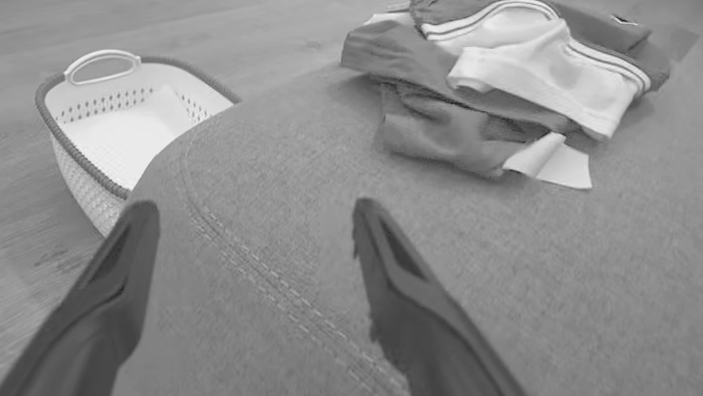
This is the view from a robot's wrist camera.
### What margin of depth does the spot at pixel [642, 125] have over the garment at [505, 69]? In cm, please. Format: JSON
{"estimate_cm": 6}

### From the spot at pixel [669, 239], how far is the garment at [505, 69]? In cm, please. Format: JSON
{"estimate_cm": 11}

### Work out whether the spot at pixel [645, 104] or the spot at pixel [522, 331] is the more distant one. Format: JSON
{"estimate": "spot at pixel [645, 104]"}

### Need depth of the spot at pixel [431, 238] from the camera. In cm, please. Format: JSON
{"estimate_cm": 23}

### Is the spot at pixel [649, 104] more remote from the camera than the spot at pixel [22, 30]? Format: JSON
{"estimate": false}

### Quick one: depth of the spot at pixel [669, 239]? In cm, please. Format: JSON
{"estimate_cm": 26}

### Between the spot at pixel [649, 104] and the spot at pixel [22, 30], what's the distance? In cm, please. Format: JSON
{"estimate_cm": 110}

